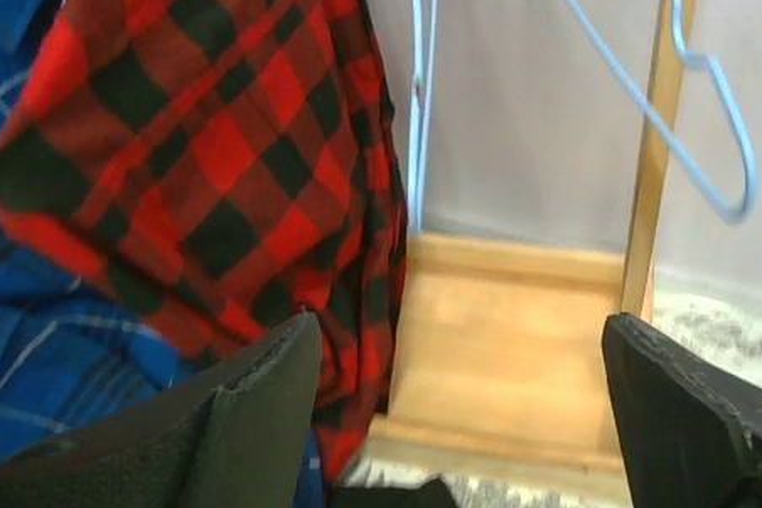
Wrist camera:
Q1. I want to know the distance between the gripper fingertips and the shirt at pixel (194, 154).
A1. 29.2 cm

